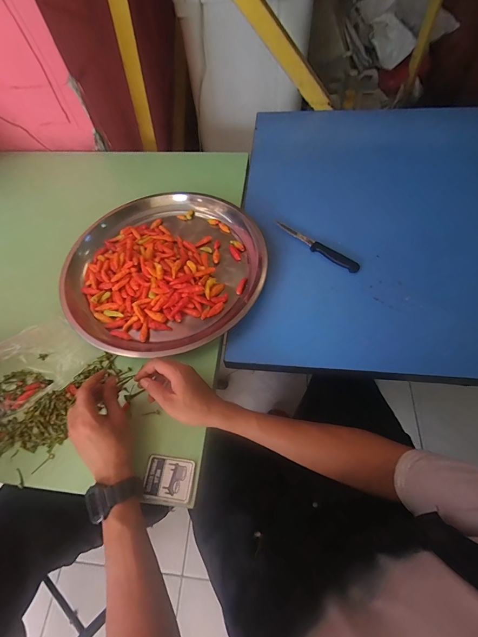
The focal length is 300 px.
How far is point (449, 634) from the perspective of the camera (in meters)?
0.195

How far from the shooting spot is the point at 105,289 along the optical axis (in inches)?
22.85

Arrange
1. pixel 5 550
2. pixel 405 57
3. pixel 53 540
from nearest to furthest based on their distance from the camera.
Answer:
pixel 5 550 → pixel 53 540 → pixel 405 57

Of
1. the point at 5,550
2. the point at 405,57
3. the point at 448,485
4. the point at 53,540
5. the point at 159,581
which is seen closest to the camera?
the point at 448,485

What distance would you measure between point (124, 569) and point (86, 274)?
18.68 inches

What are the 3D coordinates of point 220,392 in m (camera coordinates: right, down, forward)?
(-0.071, 0.292, 1.183)

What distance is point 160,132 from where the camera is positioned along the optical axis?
49.25 inches

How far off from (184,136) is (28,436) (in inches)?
48.29

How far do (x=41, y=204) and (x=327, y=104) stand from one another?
0.791m

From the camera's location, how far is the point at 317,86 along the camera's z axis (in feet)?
2.633

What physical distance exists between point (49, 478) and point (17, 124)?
0.874m

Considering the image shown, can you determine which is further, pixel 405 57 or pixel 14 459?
pixel 405 57

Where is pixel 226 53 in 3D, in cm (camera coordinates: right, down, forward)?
(-4.0, -83.1, 94.4)

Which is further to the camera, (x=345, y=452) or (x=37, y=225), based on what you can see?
(x=37, y=225)

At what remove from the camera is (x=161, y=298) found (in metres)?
0.560

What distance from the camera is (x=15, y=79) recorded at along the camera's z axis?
0.696 meters

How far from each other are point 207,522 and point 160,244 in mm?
542

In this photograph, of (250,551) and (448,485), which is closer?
(448,485)

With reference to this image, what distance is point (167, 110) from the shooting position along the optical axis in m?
1.198

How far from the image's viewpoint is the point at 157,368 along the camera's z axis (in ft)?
1.450

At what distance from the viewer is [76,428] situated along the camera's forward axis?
1.271 ft

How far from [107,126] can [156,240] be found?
1.867 feet

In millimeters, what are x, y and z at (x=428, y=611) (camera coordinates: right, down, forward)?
(134, 207, 213)
